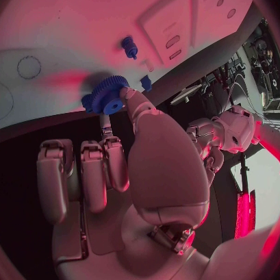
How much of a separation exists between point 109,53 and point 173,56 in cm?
11.1

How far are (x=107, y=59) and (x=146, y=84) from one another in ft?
0.336

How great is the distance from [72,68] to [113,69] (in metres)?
0.059

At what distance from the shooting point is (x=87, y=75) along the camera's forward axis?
0.090m

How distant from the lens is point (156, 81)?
236mm

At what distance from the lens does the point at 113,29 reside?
5.7 cm

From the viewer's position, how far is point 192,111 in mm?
2140

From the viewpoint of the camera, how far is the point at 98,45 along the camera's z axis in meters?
0.064

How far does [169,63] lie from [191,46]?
0.174 ft

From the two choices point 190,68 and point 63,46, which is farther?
point 190,68

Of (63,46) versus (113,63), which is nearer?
(63,46)

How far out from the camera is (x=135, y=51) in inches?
3.15

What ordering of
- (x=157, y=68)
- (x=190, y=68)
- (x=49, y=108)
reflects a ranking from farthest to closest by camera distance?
(x=190, y=68) > (x=157, y=68) > (x=49, y=108)

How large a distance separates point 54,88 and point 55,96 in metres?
0.015

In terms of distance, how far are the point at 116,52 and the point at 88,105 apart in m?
0.080

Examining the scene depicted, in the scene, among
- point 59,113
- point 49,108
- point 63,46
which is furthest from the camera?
point 59,113

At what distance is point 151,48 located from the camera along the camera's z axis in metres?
0.103

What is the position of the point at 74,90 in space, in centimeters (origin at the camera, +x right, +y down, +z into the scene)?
(-9.0, -5.4, 9.9)

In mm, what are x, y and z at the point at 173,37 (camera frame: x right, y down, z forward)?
(46, -104, 86)

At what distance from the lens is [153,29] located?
0.067 metres

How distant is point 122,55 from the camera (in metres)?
0.095

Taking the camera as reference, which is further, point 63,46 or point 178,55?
point 178,55

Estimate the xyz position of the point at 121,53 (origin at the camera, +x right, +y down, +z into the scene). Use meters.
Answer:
(-0.021, -0.084, 0.091)
